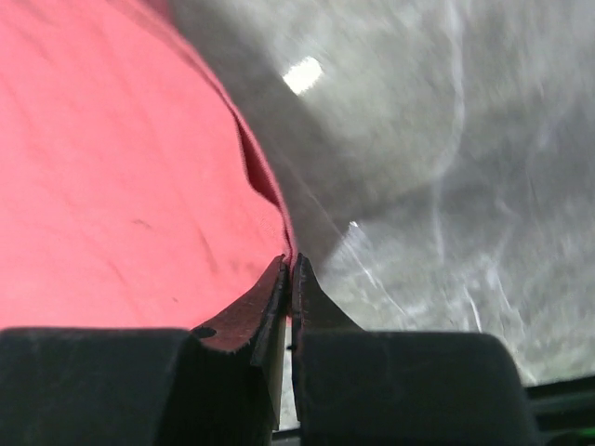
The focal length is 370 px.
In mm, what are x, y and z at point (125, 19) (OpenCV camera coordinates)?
(-81, -91, 162)

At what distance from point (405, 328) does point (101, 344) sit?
0.174 m

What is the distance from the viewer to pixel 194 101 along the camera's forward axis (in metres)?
0.168

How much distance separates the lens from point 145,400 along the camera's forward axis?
0.030 m

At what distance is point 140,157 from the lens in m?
0.192

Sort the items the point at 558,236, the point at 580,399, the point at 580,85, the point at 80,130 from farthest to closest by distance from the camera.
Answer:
1. the point at 80,130
2. the point at 580,399
3. the point at 558,236
4. the point at 580,85

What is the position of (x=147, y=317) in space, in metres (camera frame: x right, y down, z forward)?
(-0.106, 0.065, 0.245)

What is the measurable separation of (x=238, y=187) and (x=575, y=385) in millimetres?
184

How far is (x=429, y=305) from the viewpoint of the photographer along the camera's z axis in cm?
17.7

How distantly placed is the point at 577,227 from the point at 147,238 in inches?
8.41

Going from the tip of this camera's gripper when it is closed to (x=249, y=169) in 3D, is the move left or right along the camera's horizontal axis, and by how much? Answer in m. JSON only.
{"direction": "left", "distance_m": 0.021}

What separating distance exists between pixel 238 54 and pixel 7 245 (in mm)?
231

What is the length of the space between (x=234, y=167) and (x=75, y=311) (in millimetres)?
193

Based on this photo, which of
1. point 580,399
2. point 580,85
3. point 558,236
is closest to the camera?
point 580,85

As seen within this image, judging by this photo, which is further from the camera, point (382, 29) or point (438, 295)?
point (438, 295)

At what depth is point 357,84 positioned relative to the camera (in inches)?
5.87

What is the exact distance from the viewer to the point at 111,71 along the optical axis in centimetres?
17.6

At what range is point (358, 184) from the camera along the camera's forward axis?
16.5cm

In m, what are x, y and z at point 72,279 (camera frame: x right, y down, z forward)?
(-0.164, 0.041, 0.256)

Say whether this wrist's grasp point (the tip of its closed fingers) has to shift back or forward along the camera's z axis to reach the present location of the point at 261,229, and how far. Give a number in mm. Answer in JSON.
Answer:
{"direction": "forward", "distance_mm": 36}

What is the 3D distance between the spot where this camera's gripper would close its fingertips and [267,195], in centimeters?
4.3

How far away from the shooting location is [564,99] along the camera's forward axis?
0.422 ft

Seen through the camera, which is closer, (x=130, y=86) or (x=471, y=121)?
(x=471, y=121)

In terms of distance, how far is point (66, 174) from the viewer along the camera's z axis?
213 mm

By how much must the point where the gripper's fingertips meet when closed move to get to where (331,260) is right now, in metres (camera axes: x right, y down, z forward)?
(0.019, 0.001, 0.036)

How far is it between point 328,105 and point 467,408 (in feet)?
0.466

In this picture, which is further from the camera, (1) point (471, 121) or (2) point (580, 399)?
(2) point (580, 399)
